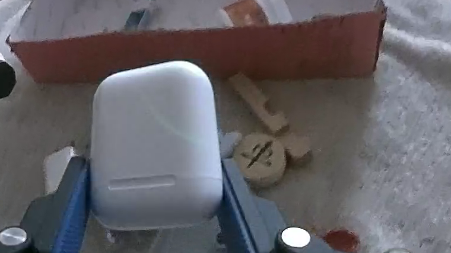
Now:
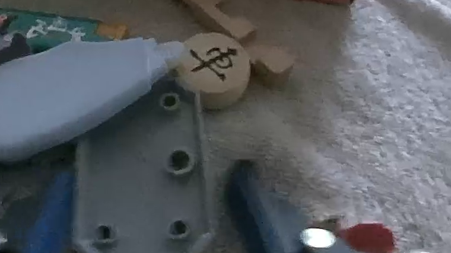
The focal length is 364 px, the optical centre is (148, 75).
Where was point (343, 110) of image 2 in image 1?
[369, 162]
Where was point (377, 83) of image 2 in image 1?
[396, 135]
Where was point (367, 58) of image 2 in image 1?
[388, 116]
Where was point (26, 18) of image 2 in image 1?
hidden
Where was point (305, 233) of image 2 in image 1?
on the gripper
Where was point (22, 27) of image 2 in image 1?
hidden
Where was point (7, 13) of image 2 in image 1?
hidden
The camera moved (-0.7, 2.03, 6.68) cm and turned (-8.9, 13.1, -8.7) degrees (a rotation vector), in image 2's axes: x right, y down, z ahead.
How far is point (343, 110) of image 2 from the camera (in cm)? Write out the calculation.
Same point in image 1: (369, 162)
Lens distortion: too large to triangulate
Estimated depth ≈ 13.5 cm
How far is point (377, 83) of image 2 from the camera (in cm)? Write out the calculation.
Same point in image 1: (396, 135)
Lens distortion: too large to triangulate
Estimated depth ≈ 14.2 cm
